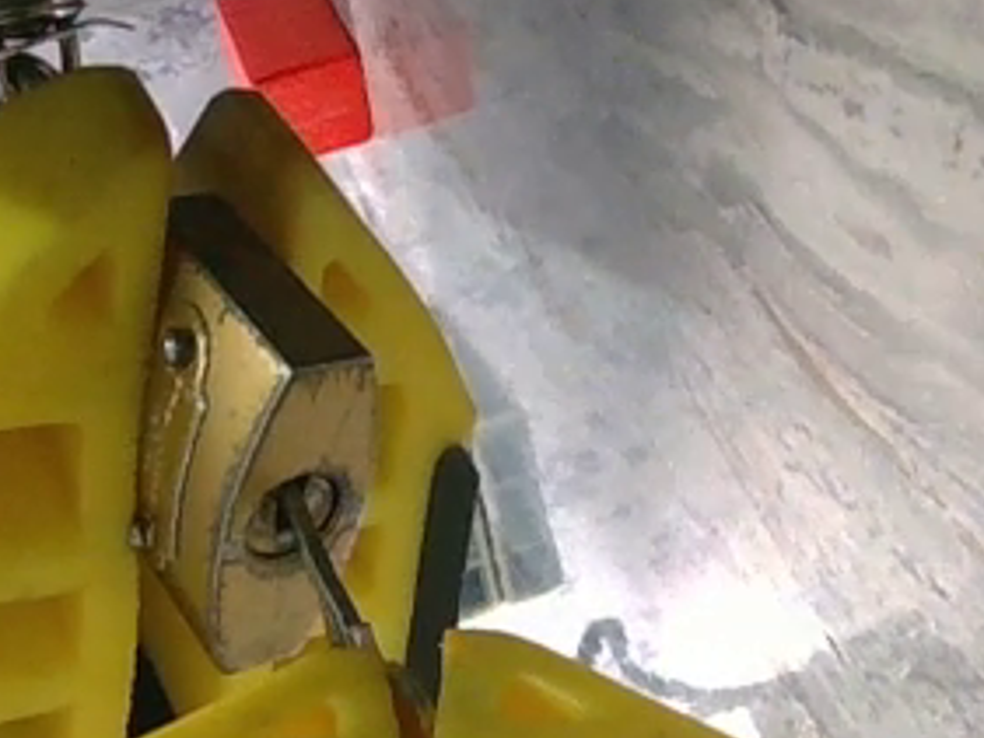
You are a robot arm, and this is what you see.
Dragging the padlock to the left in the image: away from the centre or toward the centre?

away from the centre

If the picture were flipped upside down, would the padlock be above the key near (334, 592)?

no

